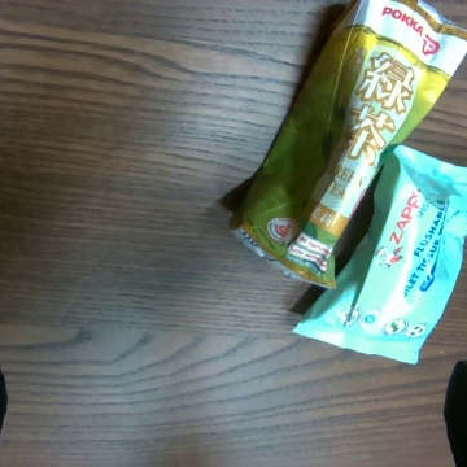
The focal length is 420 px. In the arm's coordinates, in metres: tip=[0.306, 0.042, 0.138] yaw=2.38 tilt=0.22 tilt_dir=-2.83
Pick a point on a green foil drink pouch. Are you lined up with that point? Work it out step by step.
Green foil drink pouch: pixel (393, 52)
Spot straight below the gripper: (189, 226)
Offset right in the image: about 0.083 m
Offset up in the image: about 0.086 m
Image right, in the arm's axes = (cos(yaw), sin(yaw)) = (cos(2.38), sin(2.38)) = (-0.724, 0.690)
Image up, in the arm's axes = (-sin(yaw), cos(yaw)) = (-0.690, -0.724)
Move = offset right * image right + offset up * image up = 0.083 * (-0.724, 0.690) + 0.086 * (-0.690, -0.724) = (-0.119, -0.005) m
Goal = tip + move = (0.306, 0.042) + (-0.119, -0.005) = (0.187, 0.037) m
Length of the move = sqrt((-0.119)^2 + (-0.005)^2) = 0.119 m
Lined up (within 0.02 m)? 0.119 >= 0.02, so no
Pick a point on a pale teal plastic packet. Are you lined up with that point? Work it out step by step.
Pale teal plastic packet: pixel (374, 317)
Spot straight below the gripper: (189, 226)
Offset right in the image: about 0.101 m
Offset up in the image: about -0.046 m
Image right, in the arm's axes = (cos(yaw), sin(yaw)) = (cos(2.38), sin(2.38)) = (-0.724, 0.690)
Image up, in the arm's axes = (-sin(yaw), cos(yaw)) = (-0.690, -0.724)
Move = offset right * image right + offset up * image up = 0.101 * (-0.724, 0.690) + (-0.046) * (-0.690, -0.724) = (-0.041, 0.103) m
Goal = tip + move = (0.306, 0.042) + (-0.041, 0.103) = (0.265, 0.145) m
Length of the move = sqrt((-0.041)^2 + 0.103^2) = 0.111 m
Lined up (within 0.02 m)? 0.111 >= 0.02, so no
